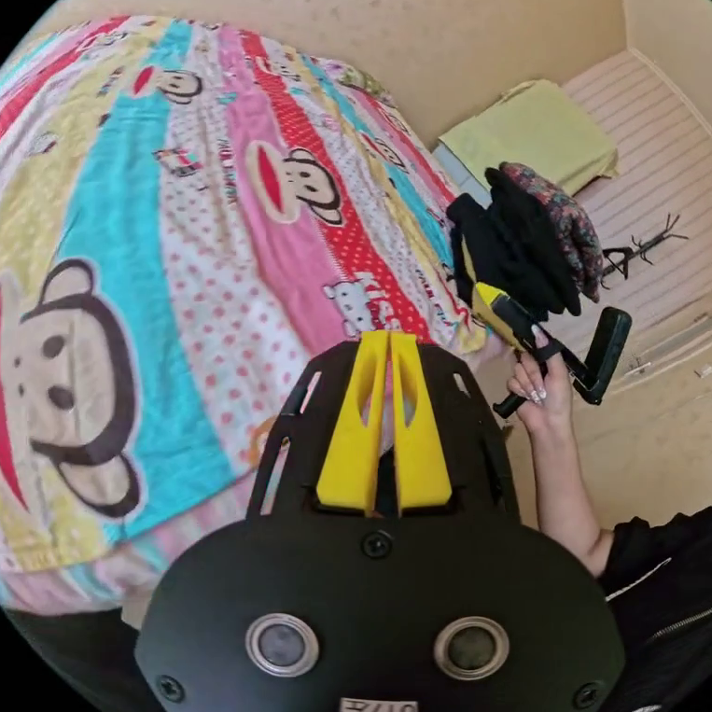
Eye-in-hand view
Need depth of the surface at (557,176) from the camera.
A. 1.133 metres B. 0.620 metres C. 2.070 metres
A. 1.133 metres
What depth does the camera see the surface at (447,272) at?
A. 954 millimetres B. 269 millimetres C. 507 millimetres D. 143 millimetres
C. 507 millimetres
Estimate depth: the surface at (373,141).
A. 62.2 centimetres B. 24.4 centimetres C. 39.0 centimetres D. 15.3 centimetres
A. 62.2 centimetres
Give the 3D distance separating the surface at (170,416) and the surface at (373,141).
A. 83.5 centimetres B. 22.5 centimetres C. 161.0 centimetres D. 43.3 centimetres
A. 83.5 centimetres
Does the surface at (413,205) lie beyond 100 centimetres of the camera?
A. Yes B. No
B. No
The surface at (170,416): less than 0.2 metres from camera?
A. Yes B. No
A. Yes
